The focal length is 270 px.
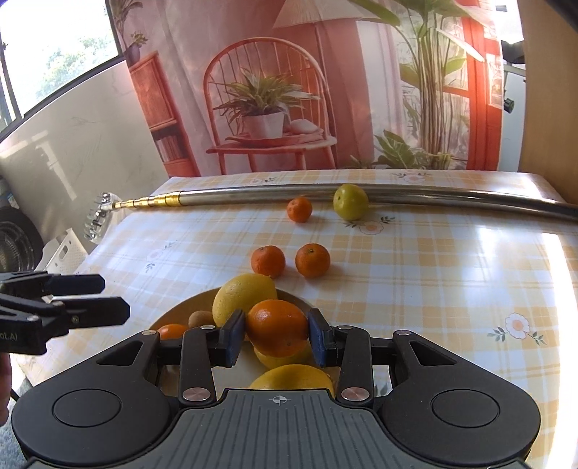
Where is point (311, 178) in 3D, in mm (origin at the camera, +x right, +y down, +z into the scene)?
(65, -136, 481)

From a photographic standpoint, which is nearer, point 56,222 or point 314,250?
point 314,250

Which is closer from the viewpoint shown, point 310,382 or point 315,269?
point 310,382

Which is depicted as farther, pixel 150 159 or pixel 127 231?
pixel 150 159

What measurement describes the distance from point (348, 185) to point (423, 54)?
0.50m

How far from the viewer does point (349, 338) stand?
0.292 feet

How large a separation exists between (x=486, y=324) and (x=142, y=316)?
0.38 meters

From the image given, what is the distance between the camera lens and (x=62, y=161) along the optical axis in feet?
3.28

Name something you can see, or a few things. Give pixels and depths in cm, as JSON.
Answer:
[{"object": "orange", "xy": [277, 327], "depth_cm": 12.3}, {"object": "green apple", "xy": [350, 201], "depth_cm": 32.8}, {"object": "bowl", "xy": [181, 307], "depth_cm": 26.0}]

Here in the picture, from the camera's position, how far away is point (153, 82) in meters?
0.78

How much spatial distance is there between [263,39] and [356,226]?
622mm

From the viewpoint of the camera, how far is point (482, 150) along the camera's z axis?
1.762 feet

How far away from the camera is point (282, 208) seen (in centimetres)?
41.4

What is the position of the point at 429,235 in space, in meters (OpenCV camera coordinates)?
(0.188, -0.021, 0.295)

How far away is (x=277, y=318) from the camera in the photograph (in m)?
0.12

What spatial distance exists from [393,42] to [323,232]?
1.840ft

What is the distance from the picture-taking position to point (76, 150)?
1.01m

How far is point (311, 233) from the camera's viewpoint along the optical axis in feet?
1.15
